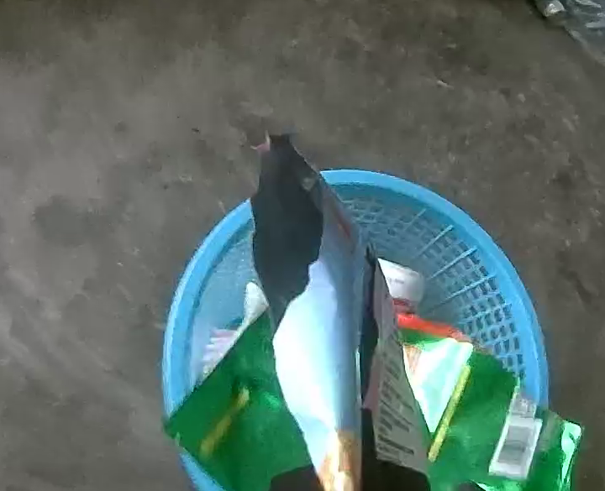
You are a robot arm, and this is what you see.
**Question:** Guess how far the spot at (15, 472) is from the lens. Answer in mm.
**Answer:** Roughly 397 millimetres

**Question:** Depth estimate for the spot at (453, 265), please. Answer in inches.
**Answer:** Roughly 14.2 inches

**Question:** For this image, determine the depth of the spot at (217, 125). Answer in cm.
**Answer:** Roughly 59.5 centimetres

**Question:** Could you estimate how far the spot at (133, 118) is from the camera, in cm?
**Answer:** Roughly 56.4 centimetres

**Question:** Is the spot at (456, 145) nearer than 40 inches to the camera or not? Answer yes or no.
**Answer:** Yes

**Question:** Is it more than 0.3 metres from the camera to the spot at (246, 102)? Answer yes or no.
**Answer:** Yes

